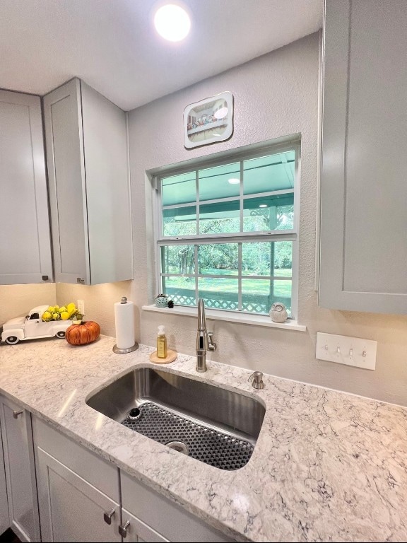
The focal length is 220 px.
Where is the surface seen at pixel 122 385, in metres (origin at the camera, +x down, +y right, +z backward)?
(0.58, -0.41, -1.11)

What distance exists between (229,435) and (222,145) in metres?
1.40

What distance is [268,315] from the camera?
1.15 m

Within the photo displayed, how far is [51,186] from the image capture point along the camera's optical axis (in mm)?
1281

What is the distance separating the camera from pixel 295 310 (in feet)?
3.60

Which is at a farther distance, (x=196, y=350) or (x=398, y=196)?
(x=196, y=350)

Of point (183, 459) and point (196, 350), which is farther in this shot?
point (196, 350)

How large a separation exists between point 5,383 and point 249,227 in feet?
4.57

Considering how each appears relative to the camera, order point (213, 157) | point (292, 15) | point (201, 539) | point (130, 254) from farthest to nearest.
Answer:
point (130, 254), point (213, 157), point (292, 15), point (201, 539)

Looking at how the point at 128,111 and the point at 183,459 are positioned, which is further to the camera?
the point at 128,111

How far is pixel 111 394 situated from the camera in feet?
3.44

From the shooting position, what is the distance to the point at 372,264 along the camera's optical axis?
656mm

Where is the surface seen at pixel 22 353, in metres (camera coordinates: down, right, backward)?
(0.49, -1.07, -1.29)

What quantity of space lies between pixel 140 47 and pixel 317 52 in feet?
2.45

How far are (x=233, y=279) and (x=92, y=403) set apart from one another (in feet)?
2.96

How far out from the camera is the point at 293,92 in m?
0.95

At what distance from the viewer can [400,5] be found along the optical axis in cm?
60

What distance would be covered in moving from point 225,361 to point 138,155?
1327 mm

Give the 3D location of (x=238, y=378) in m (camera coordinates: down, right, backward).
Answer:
(0.52, 0.17, -1.05)

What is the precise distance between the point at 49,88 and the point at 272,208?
4.56 ft

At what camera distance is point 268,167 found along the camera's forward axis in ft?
3.80

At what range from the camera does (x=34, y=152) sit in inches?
50.0

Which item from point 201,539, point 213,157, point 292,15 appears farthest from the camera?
point 213,157
